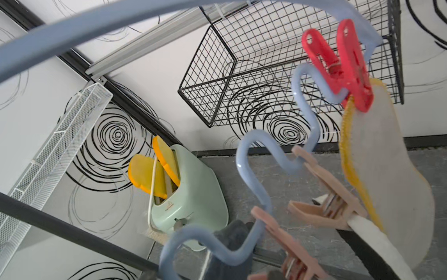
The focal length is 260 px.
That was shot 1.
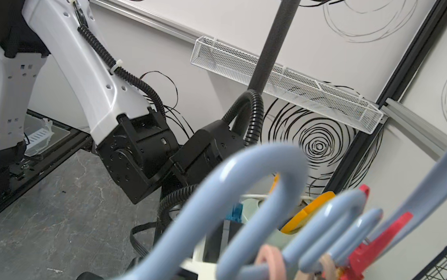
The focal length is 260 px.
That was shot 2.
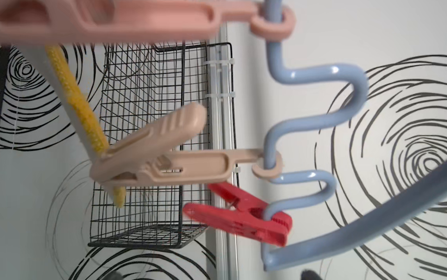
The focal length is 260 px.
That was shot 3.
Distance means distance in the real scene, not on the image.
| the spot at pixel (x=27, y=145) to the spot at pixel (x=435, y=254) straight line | 64 centimeters |
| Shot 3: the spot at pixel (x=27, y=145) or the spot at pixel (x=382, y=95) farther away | the spot at pixel (x=27, y=145) |
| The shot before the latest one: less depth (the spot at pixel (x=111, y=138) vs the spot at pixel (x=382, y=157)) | the spot at pixel (x=111, y=138) |
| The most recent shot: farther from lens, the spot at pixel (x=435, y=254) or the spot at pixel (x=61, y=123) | the spot at pixel (x=61, y=123) |
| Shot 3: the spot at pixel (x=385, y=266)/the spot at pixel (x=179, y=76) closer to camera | the spot at pixel (x=385, y=266) |
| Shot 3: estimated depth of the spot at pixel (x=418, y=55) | 39 centimeters |
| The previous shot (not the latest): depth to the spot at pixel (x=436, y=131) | 51 centimeters |
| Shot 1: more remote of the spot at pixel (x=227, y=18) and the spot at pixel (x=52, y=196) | the spot at pixel (x=52, y=196) |
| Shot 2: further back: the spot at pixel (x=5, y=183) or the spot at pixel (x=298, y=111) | the spot at pixel (x=298, y=111) |
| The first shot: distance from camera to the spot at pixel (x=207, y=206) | 62 centimeters |
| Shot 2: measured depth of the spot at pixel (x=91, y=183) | 65 centimeters |
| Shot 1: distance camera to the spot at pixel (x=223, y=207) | 67 centimeters |
